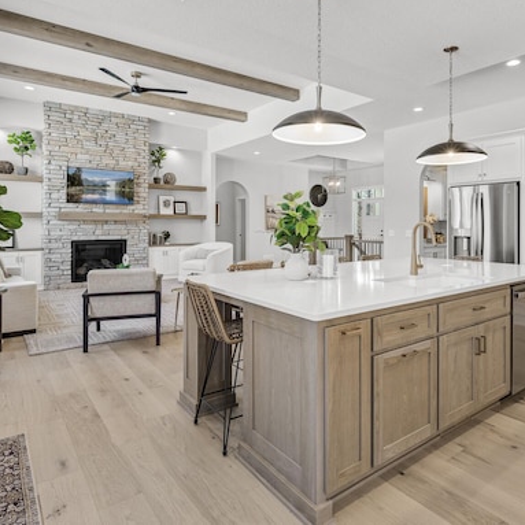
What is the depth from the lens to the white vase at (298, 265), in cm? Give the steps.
Edges: (297, 252), (296, 280)
Actual span across the line of sight ≈ 18.0 cm
Apparent span = √((297 − 296)² + (280 − 252)²) = 28 px
Focal length ≈ 420 px
Depth = focal length × actual span ÷ apparent span = 420 × 18.0 ÷ 28 = 270.0 cm
